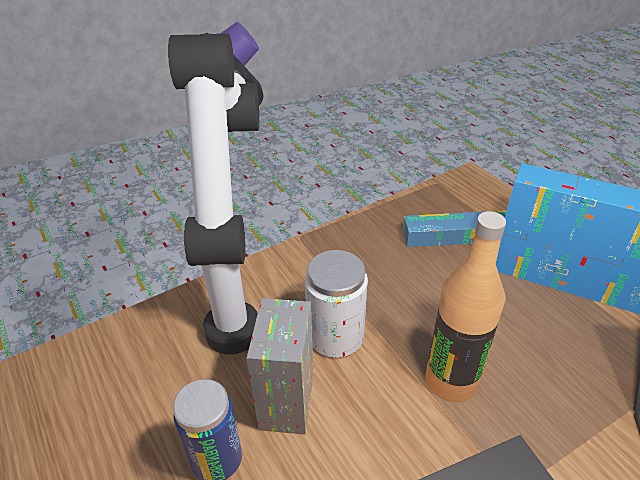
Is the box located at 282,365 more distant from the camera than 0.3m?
yes
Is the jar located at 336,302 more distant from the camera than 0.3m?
yes
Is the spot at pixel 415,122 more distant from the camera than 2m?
yes
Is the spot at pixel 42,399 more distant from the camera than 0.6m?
yes
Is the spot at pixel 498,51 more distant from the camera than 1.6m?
yes
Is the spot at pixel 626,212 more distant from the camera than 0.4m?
yes
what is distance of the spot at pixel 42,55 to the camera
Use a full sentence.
Relative to the camera, the spot at pixel 42,55 sits at a depth of 2.60m.
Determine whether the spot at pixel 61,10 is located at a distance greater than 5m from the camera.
no
